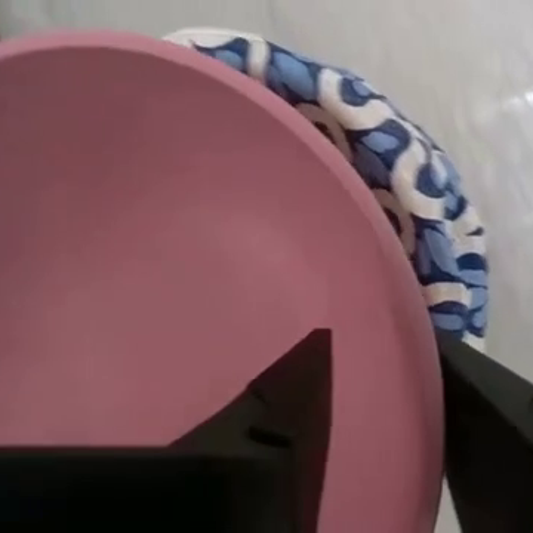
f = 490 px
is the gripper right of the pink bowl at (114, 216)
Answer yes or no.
yes

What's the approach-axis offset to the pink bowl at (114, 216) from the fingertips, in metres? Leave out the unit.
0.035

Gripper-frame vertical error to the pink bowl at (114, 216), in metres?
0.023 up

